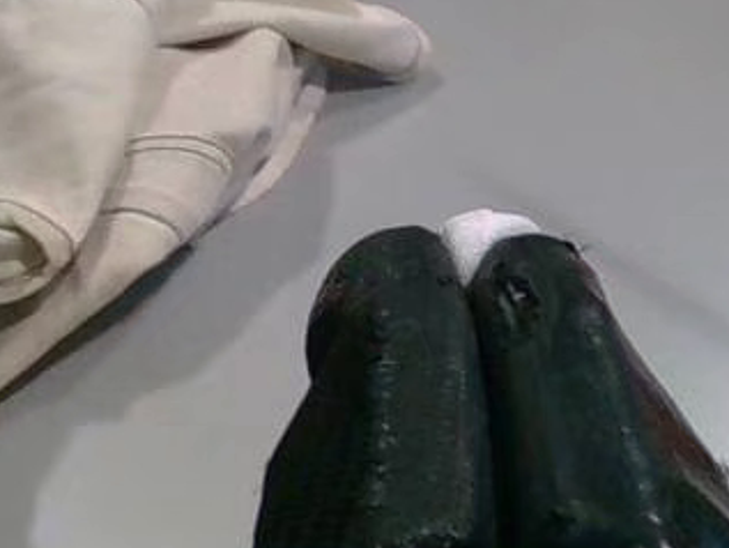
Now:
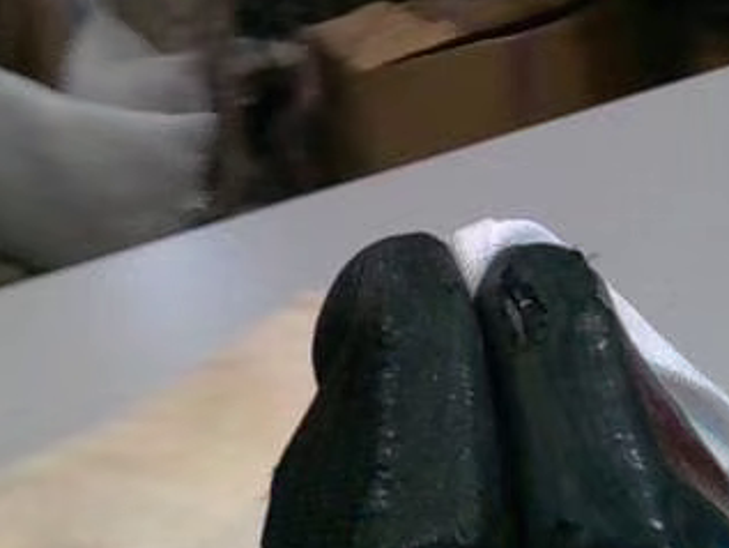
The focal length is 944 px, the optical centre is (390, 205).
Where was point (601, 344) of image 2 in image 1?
on the gripper
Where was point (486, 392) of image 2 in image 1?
on the gripper
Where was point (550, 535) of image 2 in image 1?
on the gripper
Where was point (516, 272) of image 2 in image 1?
on the gripper
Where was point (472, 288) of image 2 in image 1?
on the gripper
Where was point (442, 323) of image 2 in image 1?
on the gripper
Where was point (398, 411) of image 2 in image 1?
on the gripper
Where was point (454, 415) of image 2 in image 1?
on the gripper
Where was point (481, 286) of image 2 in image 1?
on the gripper
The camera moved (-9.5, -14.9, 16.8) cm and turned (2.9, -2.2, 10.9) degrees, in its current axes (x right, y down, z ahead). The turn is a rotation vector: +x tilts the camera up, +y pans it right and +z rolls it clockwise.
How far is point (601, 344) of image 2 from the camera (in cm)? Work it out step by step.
Match in image 1: it moves with the camera, so can't triangulate
Depth by eye ≈ 7.5 cm
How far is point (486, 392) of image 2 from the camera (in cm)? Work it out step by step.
Match in image 1: it moves with the camera, so can't triangulate
Depth by eye ≈ 7.2 cm
